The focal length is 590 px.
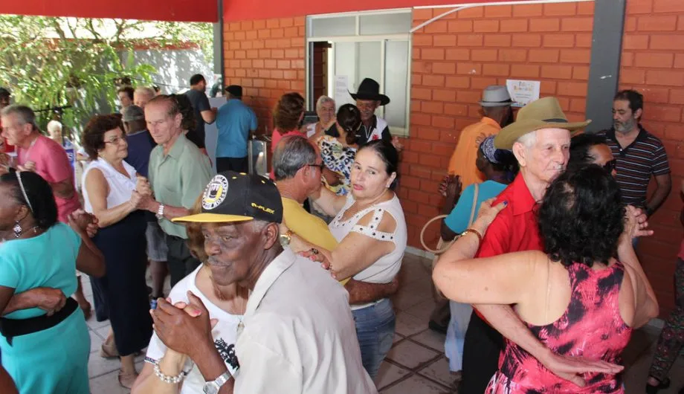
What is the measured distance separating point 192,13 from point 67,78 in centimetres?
516

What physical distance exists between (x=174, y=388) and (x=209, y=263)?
394mm

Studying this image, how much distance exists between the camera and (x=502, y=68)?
20.0ft

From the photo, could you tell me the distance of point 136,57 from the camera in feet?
50.5

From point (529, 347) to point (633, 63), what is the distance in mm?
3950

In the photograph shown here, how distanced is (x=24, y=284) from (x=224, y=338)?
1243 mm

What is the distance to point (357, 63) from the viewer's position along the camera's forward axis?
7.94 meters

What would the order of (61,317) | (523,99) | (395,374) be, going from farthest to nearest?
(523,99) → (395,374) → (61,317)

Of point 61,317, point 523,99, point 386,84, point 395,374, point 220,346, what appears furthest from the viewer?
point 386,84

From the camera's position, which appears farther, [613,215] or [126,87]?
[126,87]

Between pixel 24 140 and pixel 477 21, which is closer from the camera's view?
pixel 24 140

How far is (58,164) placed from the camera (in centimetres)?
470

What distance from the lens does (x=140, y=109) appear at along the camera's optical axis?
19.0 feet

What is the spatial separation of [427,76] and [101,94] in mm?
9691

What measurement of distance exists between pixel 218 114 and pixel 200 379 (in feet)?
23.4

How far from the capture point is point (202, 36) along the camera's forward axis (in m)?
16.2

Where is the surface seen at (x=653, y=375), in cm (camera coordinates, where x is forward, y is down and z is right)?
(417, 126, 219)

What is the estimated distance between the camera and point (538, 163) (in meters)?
2.62

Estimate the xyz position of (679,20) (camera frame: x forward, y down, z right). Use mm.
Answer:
(4828, -1441, 2758)

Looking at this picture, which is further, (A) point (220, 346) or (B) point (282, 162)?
(B) point (282, 162)

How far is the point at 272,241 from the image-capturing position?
6.11 ft

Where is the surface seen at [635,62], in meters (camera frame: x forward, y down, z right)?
(5.13, -1.16, 2.54)

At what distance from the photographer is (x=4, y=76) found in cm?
1299
